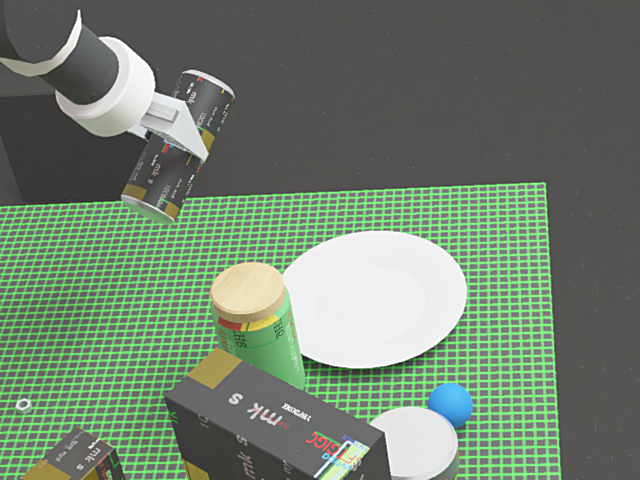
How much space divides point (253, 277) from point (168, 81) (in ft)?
7.125

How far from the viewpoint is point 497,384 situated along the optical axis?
1338mm

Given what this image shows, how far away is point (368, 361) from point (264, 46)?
218.7 cm

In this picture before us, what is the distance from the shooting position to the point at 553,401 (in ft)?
4.313

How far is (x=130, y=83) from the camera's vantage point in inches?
46.87

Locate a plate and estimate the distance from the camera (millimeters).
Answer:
(373,298), 1436 millimeters

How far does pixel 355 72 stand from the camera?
334.0 cm

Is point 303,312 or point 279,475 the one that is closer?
point 279,475

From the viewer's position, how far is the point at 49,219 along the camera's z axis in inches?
62.83

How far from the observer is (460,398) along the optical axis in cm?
128.3

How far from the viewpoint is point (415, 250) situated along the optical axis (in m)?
1.467

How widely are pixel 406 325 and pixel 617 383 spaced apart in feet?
4.067

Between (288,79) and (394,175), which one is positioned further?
(288,79)

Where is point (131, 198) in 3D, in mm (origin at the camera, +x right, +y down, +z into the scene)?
(-165, -36, 1295)

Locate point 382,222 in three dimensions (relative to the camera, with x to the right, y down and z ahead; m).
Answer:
(0.065, -0.018, 1.524)

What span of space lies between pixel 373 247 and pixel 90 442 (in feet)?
1.529

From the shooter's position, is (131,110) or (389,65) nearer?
(131,110)

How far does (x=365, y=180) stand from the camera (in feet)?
10.005
